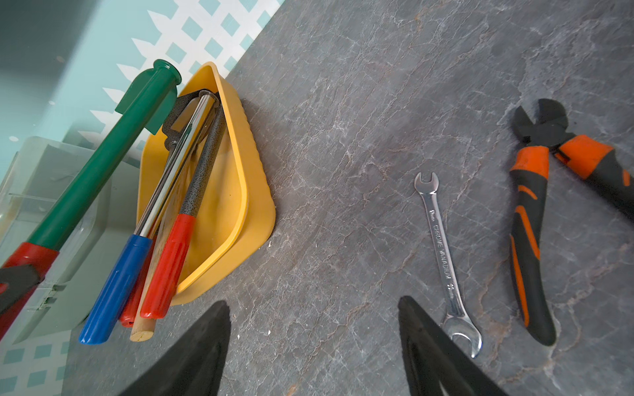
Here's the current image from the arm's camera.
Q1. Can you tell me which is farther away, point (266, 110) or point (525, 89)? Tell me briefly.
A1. The more distant is point (266, 110).

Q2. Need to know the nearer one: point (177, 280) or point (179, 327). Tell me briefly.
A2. Should be point (177, 280).

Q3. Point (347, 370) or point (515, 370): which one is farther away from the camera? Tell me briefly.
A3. Point (347, 370) lies farther out.

